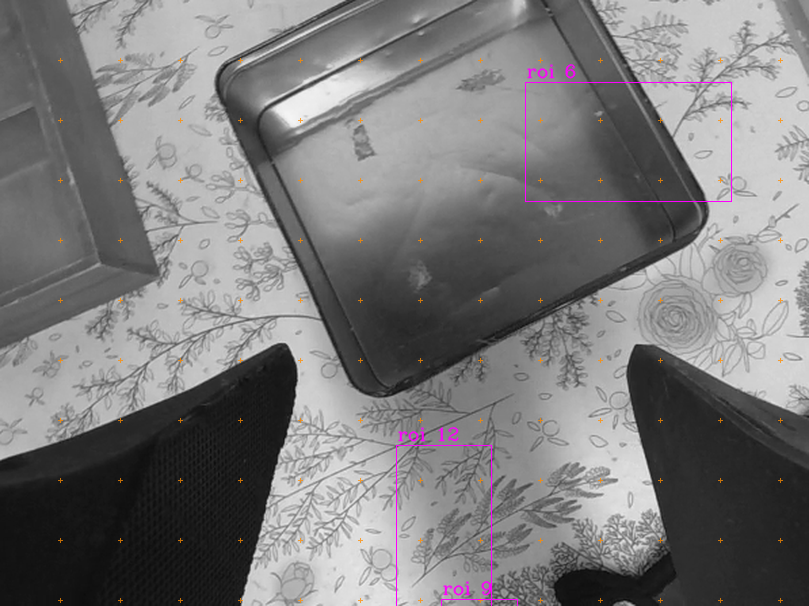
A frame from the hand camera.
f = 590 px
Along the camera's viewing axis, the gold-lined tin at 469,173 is 30 cm out.
